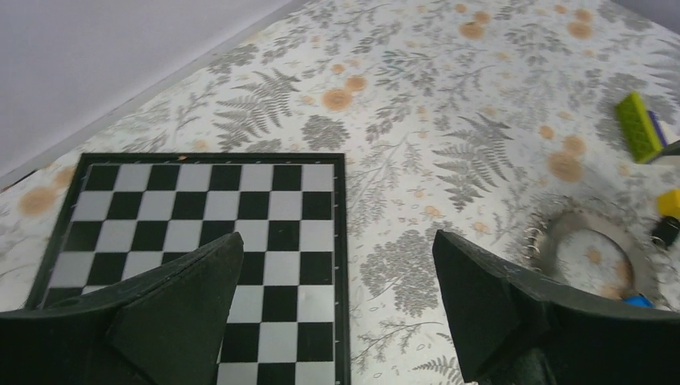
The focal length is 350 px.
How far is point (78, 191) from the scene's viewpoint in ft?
1.278

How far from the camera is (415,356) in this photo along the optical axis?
1.129 feet

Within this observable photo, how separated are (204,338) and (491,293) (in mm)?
87

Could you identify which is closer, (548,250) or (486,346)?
(486,346)

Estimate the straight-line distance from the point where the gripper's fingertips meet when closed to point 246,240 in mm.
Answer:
243

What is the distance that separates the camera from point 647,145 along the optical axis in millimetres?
437

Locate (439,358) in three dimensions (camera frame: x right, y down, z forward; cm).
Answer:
(9.8, 16.3, 34.4)

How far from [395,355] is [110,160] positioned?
0.393 meters

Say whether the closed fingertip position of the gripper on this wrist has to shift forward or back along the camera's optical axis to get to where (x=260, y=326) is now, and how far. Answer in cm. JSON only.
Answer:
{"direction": "forward", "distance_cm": 18.3}

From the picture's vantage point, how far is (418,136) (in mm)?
460

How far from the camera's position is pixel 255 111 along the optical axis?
471 mm

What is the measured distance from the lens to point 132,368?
7.2 cm

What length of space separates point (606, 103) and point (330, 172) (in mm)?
422

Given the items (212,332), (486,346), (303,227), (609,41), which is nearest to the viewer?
(486,346)

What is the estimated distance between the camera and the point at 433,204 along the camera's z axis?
0.418m

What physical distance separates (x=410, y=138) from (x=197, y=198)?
0.902ft

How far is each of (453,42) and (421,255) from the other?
13.97 inches

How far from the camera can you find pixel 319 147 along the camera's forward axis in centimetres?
44.8

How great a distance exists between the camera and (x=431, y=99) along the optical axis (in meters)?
0.489

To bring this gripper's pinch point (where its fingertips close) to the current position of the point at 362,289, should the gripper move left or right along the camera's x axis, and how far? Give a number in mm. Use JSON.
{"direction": "right", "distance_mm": 25}

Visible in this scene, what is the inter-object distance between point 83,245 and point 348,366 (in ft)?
0.994

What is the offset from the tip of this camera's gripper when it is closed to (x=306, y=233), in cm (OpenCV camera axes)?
(-3.6, 2.2, 22.6)

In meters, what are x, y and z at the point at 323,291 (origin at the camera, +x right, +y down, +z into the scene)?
(-0.018, 0.097, 0.349)

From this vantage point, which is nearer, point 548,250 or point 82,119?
point 548,250

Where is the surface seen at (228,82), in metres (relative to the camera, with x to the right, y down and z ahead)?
(-0.161, -0.163, 0.491)

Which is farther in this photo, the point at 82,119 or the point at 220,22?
the point at 220,22

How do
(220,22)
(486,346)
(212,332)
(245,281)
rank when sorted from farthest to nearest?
(220,22) > (245,281) > (212,332) > (486,346)
